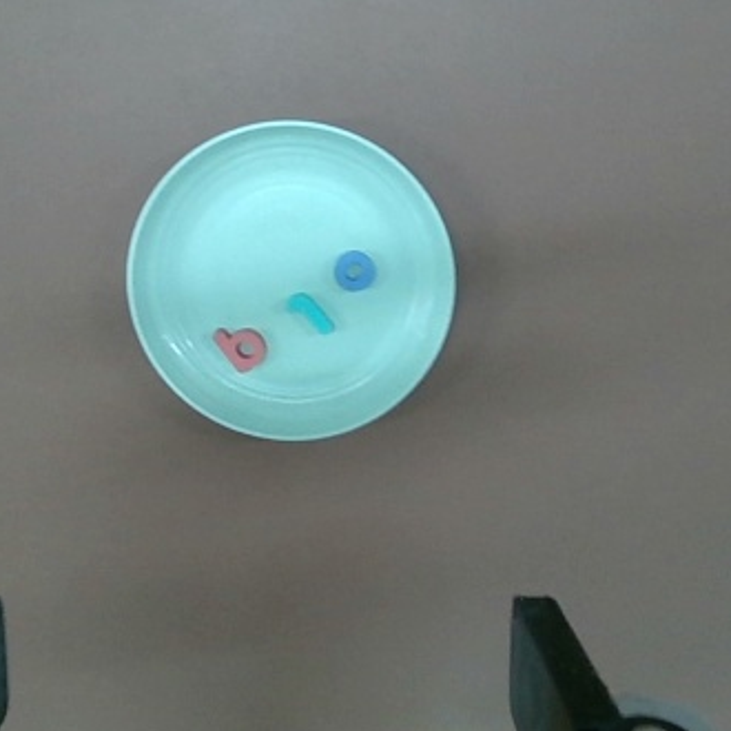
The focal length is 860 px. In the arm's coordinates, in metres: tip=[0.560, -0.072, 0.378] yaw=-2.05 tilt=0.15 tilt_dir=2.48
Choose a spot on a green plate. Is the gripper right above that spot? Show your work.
Green plate: at (262, 204)
Where the gripper would land: (313, 250)
Error right in the image ≈ -0.030 m
Error up in the image ≈ 0.028 m
Image right, in the arm's axes = (cos(yaw), sin(yaw)) = (cos(-2.05), sin(-2.05)) = (-0.461, -0.887)
Image up, in the arm's axes = (-sin(yaw), cos(yaw)) = (0.887, -0.461)
Move = error right × image right + error up × image up = -0.030 × (-0.461, -0.887) + 0.028 × (0.887, -0.461) = (0.039, 0.014) m
Target = tip + move = (0.560, -0.072) + (0.039, 0.014) = (0.599, -0.058) m
Distance to move = √(0.039² + 0.014²) = 0.041 m
Lined up (within 0.02 m)? 0.041 ≥ 0.02, so no
